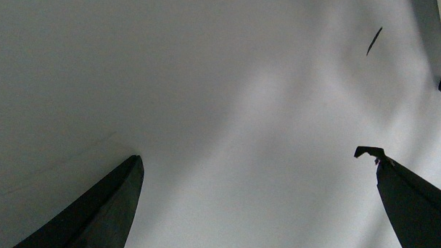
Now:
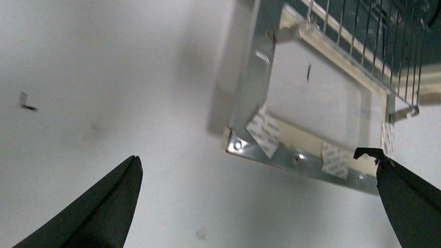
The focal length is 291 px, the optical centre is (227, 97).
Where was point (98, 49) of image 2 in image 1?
out of view
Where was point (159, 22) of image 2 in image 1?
out of view
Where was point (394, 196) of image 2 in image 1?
on the gripper
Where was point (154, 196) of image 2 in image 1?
out of view
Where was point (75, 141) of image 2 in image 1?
out of view
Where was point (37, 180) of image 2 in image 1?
out of view
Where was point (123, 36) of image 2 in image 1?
out of view
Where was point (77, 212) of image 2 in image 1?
on the gripper
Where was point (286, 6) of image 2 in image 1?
out of view
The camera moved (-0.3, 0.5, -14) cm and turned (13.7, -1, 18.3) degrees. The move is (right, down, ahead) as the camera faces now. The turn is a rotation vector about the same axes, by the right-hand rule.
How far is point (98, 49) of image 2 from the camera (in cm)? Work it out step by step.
In image 1: out of view, so can't triangulate
Estimated depth ≈ 18.8 cm
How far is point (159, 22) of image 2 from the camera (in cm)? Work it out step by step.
In image 1: out of view, so can't triangulate
Estimated depth ≈ 21.9 cm
